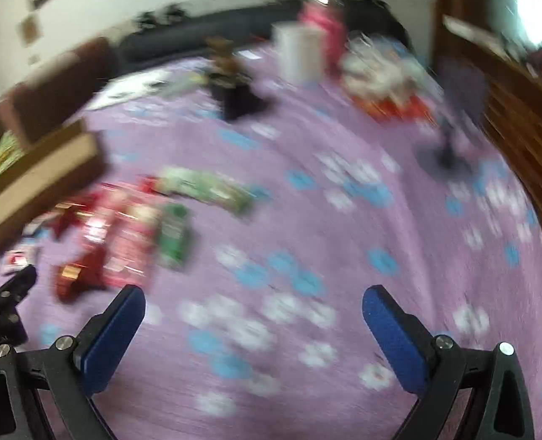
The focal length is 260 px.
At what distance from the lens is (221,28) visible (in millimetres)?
1133

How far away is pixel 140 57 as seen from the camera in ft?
4.023

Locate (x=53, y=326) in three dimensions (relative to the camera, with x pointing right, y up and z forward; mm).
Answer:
(-203, -105, 164)

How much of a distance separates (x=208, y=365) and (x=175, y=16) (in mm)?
1785

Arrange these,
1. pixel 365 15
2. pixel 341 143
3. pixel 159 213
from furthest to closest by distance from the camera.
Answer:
pixel 365 15 > pixel 341 143 > pixel 159 213

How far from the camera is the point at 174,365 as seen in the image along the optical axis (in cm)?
15.2

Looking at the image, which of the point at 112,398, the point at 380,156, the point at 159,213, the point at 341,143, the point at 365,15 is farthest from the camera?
the point at 365,15

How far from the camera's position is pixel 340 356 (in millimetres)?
151

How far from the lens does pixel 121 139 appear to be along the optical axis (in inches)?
14.38

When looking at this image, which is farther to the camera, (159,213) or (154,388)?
(159,213)

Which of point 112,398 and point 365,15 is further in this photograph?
point 365,15

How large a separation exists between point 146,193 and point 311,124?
0.219m

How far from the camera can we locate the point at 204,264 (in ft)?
0.677

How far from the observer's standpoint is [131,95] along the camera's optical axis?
1.655ft

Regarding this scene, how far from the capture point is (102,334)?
6.6 cm

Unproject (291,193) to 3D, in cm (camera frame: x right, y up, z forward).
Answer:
(2.0, 2.5, 24.9)

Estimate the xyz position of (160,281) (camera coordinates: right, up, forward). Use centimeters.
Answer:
(-9.2, -5.2, 19.8)

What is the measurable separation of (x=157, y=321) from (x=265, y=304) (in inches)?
3.35

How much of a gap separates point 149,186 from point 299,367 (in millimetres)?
225

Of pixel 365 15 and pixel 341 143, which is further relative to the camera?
pixel 365 15

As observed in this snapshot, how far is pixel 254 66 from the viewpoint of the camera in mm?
502

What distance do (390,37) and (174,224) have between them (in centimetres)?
154.4

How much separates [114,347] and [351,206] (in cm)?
21.5
